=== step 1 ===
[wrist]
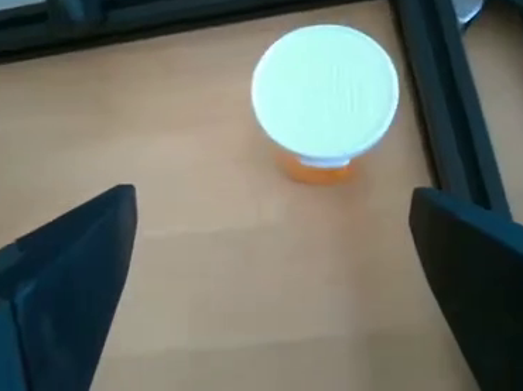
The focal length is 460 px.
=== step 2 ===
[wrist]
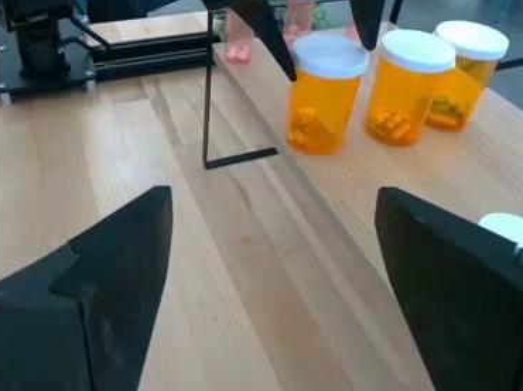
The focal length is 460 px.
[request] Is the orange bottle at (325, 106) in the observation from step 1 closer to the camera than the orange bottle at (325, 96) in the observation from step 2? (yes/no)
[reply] yes
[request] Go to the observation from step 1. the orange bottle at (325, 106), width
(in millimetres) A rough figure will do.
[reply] 45mm
